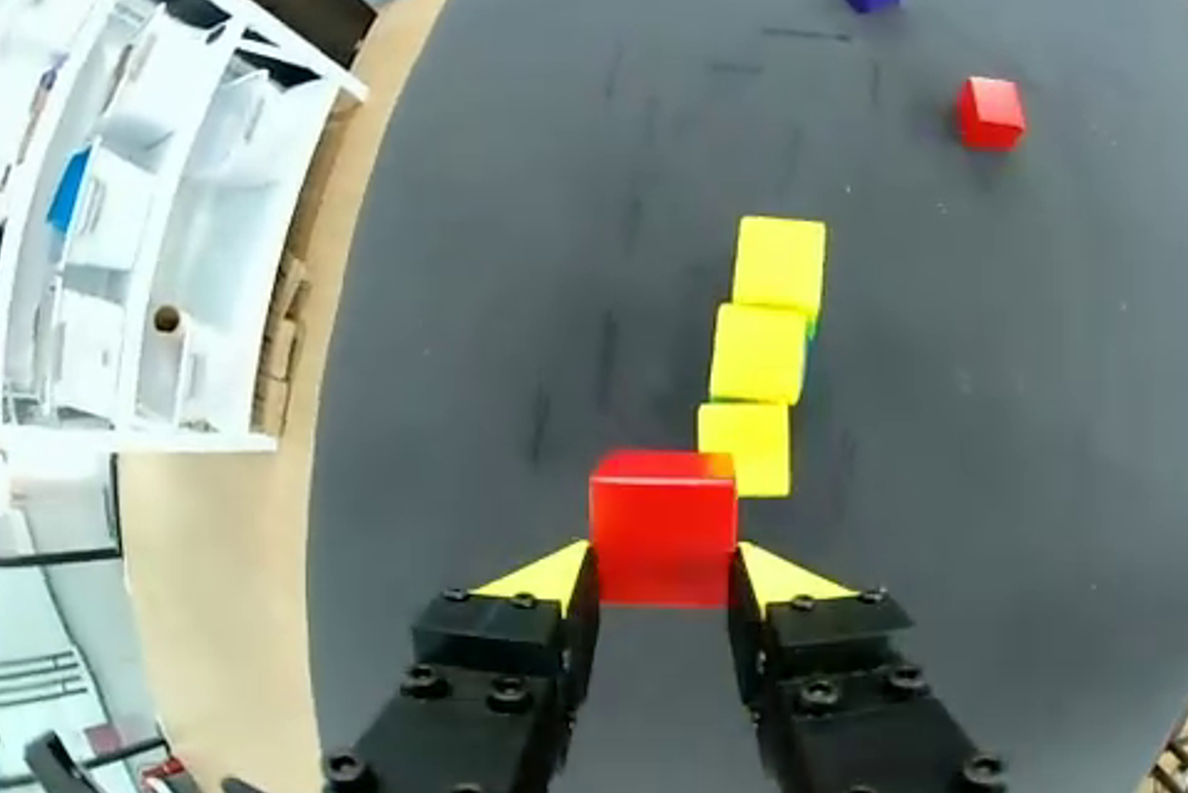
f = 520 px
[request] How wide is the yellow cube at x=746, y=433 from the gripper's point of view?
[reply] Somewhere near 30 mm.
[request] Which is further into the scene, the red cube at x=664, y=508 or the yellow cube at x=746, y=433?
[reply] The yellow cube is the farther one.
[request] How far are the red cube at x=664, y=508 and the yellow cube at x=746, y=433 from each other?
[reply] I'd say 69 mm.
